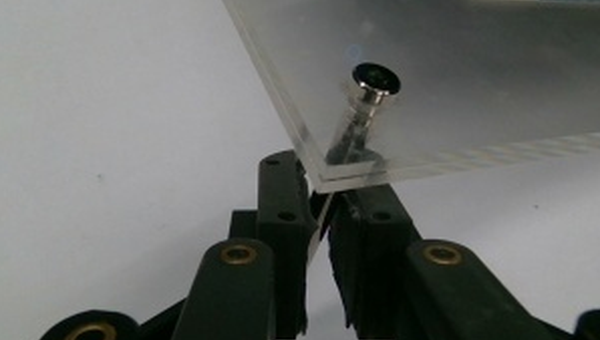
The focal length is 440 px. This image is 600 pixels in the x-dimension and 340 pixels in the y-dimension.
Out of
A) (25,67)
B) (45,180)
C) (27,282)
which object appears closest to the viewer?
(27,282)

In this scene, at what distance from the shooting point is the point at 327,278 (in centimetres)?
14.4

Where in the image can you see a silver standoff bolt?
[373, 83]

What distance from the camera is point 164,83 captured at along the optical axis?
18.8 cm

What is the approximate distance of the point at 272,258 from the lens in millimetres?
73

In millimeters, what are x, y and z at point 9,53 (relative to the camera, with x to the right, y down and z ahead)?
(-128, -51, 189)

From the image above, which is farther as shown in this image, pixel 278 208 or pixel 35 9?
pixel 35 9

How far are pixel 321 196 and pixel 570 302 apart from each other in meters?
0.11

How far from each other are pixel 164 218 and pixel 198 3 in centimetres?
12.2

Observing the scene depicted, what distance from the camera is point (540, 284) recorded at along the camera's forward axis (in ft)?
0.49

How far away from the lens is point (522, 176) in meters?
0.18

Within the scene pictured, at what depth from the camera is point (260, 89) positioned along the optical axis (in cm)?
19.0

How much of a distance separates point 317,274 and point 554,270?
3.32 inches

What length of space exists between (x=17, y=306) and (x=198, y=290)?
101 mm

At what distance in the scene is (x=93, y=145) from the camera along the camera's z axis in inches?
6.55

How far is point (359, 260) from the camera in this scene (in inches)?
3.21

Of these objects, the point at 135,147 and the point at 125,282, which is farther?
the point at 135,147

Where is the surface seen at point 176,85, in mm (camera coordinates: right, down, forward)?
(-53, -36, 188)
